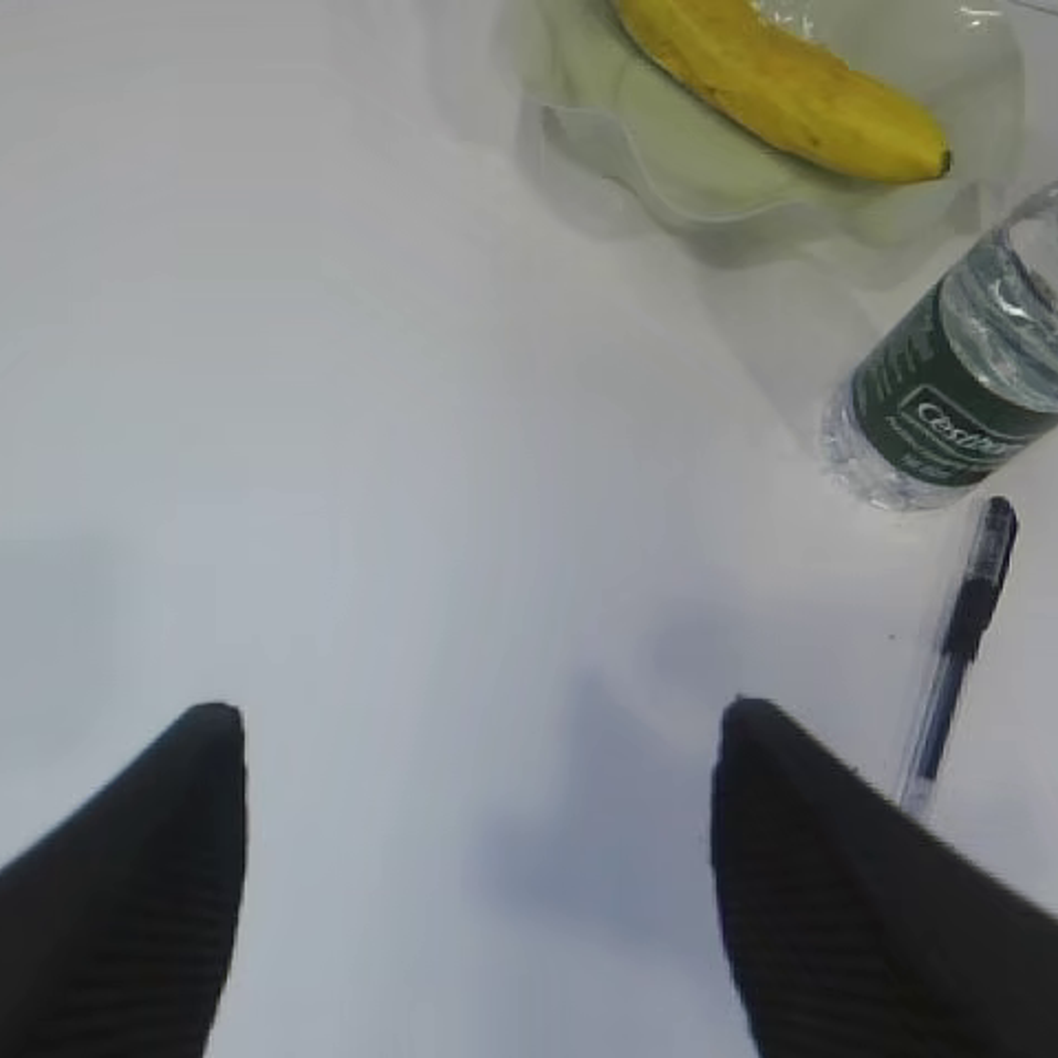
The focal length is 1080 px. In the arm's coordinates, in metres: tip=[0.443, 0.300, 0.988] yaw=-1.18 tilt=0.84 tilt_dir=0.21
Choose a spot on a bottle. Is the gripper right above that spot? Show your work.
Bottle: pixel (1045, 318)
Going straight down, the gripper lands at: (319, 931)
Error right in the image ≈ 0.183 m
Error up in the image ≈ 0.155 m
Image right, in the arm's axes = (cos(yaw), sin(yaw)) = (cos(-1.18), sin(-1.18)) = (0.381, -0.925)
Image up, in the arm's axes = (-sin(yaw), cos(yaw)) = (0.925, 0.381)
Move = error right * image right + error up * image up = 0.183 * (0.381, -0.925) + 0.155 * (0.925, 0.381) = (0.213, -0.110) m
Target = tip + move = (0.443, 0.300) + (0.213, -0.110) = (0.656, 0.190) m
Length of the move = sqrt(0.213^2 + (-0.110)^2) = 0.240 m
Lined up (within 0.02 m)? 0.240 >= 0.02, so no
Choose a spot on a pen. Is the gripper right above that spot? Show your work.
Pen: pixel (997, 530)
Going straight down, the gripper lands at: (319, 931)
Error right in the image ≈ 0.237 m
Error up in the image ≈ 0.141 m
Image right, in the arm's axes = (cos(yaw), sin(yaw)) = (cos(-1.18), sin(-1.18)) = (0.381, -0.925)
Image up, in the arm's axes = (-sin(yaw), cos(yaw)) = (0.925, 0.381)
Move = error right * image right + error up * image up = 0.237 * (0.381, -0.925) + 0.141 * (0.925, 0.381) = (0.221, -0.166) m
Target = tip + move = (0.443, 0.300) + (0.221, -0.166) = (0.664, 0.134) m
Length of the move = sqrt(0.221^2 + (-0.166)^2) = 0.276 m
Lined up (within 0.02 m)? 0.276 >= 0.02, so no
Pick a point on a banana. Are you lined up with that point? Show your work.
Banana: pixel (761, 76)
Going straight down, the gripper lands at: (319, 931)
Error right in the image ≈ 0.154 m
Error up in the image ≈ 0.324 m
Image right, in the arm's axes = (cos(yaw), sin(yaw)) = (cos(-1.18), sin(-1.18)) = (0.381, -0.925)
Image up, in the arm's axes = (-sin(yaw), cos(yaw)) = (0.925, 0.381)
Move = error right * image right + error up * image up = 0.154 * (0.381, -0.925) + 0.324 * (0.925, 0.381) = (0.358, -0.019) m
Target = tip + move = (0.443, 0.300) + (0.358, -0.019) = (0.801, 0.281) m
Length of the move = sqrt(0.358^2 + (-0.019)^2) = 0.359 m
Lined up (within 0.02 m)? 0.359 >= 0.02, so no
